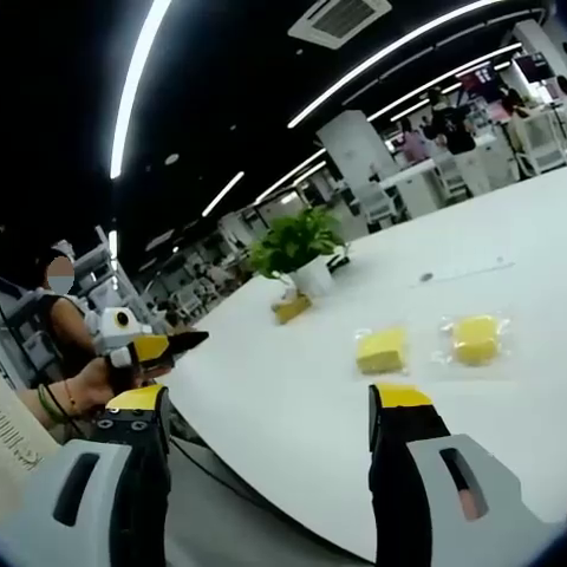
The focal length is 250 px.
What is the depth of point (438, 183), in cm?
250.2
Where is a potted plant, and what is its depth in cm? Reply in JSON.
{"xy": [295, 242], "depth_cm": 85.0}
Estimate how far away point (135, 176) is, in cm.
318.1
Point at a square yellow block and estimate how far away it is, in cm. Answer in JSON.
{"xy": [379, 349], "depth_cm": 39.0}
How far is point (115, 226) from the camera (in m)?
3.92
